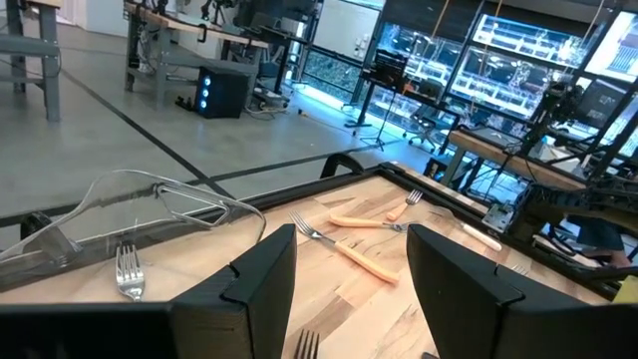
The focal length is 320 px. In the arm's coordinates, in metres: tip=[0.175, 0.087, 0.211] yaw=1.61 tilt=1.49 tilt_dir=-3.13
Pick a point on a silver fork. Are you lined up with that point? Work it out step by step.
Silver fork: at (127, 271)
Going straight down, the gripper lands: below the image
Gap right in the image ≈ -0.156 m
Gap up in the image ≈ 0.177 m
Image right, in the arm's axes = (cos(yaw), sin(yaw)) = (cos(1.61), sin(1.61)) = (-0.039, 0.999)
Image up, in the arm's axes = (-sin(yaw), cos(yaw)) = (-0.999, -0.039)
Move = gap right × image right + gap up × image up = -0.156 × (-0.039, 0.999) + 0.177 × (-0.999, -0.039) = (-0.171, -0.163) m
Goal = tip + move = (0.175, 0.087) + (-0.171, -0.163) = (0.004, -0.076) m
Distance to move = √((-0.171)² + (-0.163)²) = 0.236 m
Lined up (within 0.02 m)? 0.236 ≥ 0.02, so no
